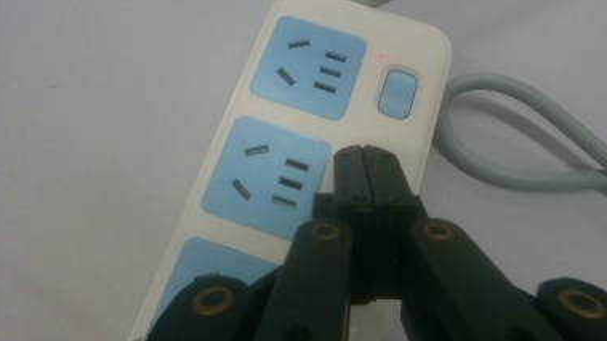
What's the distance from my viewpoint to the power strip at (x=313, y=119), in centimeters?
approx. 11.9 cm
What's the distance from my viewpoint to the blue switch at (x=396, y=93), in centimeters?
approx. 12.3 cm
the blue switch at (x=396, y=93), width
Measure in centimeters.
approx. 1.1 cm
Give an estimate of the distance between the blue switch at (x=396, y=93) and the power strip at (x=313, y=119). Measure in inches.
approx. 1.2 in
